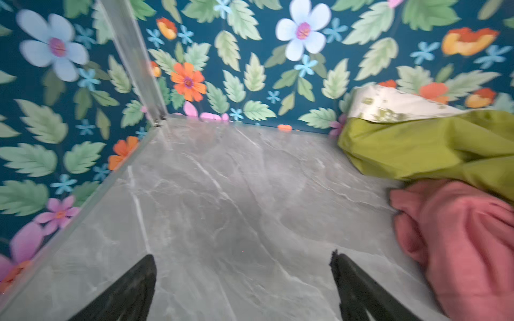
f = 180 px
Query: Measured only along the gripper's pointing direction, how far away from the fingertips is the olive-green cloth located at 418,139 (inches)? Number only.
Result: 6.5
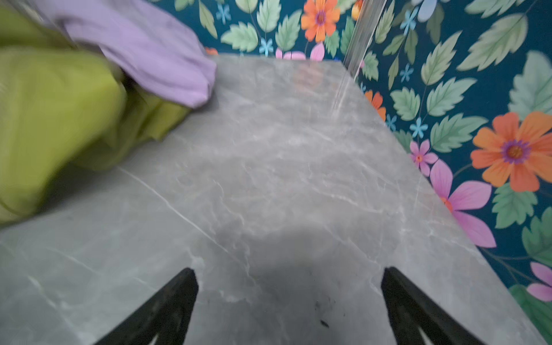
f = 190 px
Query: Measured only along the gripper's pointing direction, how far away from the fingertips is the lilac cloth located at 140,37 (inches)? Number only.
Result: 6.9
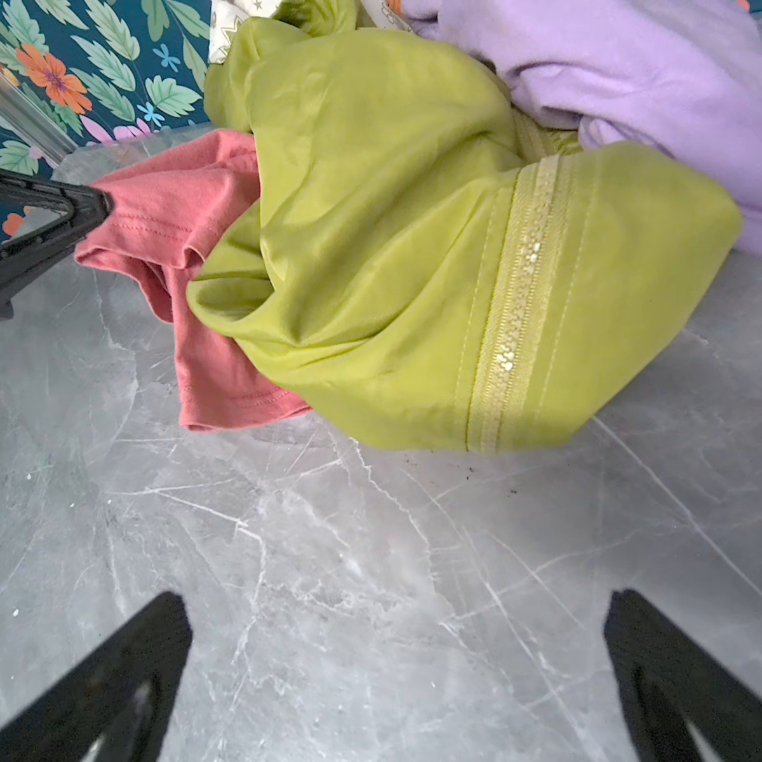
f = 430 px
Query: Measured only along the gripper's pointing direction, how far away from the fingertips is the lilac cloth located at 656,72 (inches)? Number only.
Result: 5.8
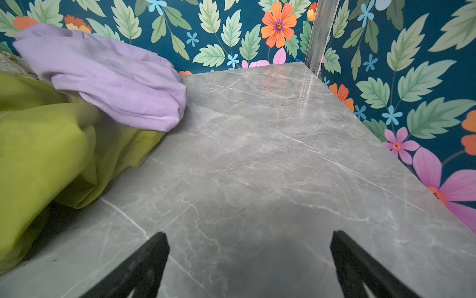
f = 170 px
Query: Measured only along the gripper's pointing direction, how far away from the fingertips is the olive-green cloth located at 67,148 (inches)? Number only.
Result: 2.0
